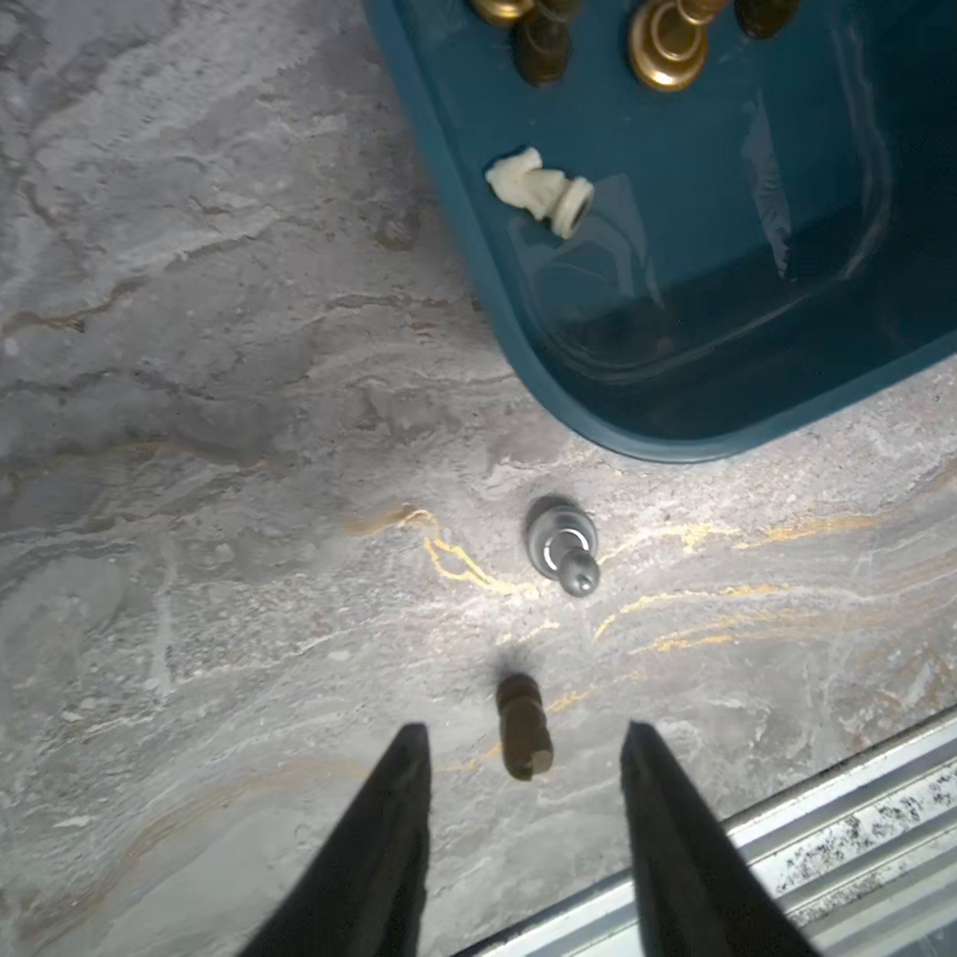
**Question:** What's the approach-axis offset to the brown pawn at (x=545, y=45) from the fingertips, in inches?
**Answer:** Estimated 5.0 inches.

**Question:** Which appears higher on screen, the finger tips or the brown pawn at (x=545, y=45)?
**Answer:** The brown pawn at (x=545, y=45) is higher in the photo.

